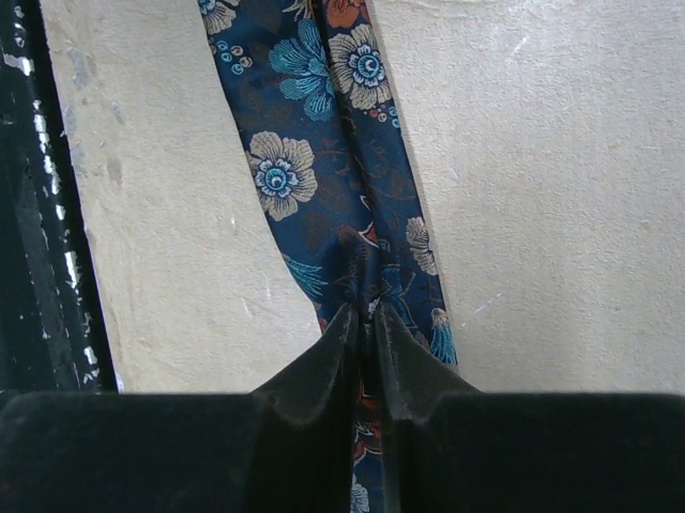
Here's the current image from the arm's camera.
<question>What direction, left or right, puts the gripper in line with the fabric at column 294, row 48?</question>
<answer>Left.</answer>
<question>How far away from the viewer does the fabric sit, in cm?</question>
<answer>About 13.3 cm.</answer>
